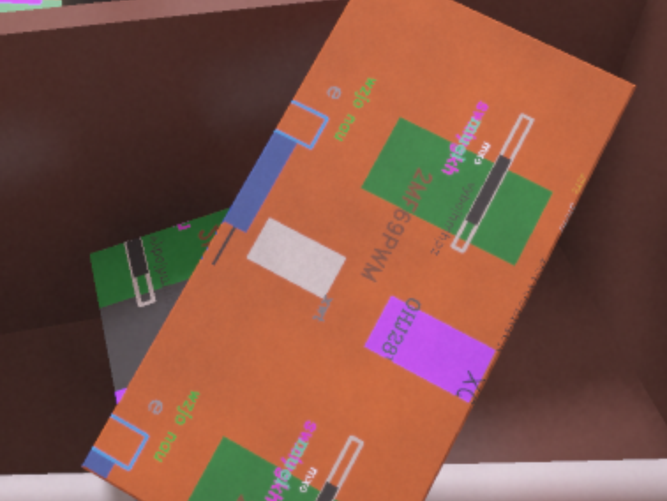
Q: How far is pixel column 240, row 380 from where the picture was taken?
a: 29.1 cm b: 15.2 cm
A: a
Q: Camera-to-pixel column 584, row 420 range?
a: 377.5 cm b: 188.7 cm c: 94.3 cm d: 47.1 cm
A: d
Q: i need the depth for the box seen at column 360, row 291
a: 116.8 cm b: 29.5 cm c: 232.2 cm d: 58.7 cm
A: b
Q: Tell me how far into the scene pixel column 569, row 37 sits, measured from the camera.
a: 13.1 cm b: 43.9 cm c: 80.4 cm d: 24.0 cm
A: b
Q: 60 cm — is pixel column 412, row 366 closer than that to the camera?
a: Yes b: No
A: a
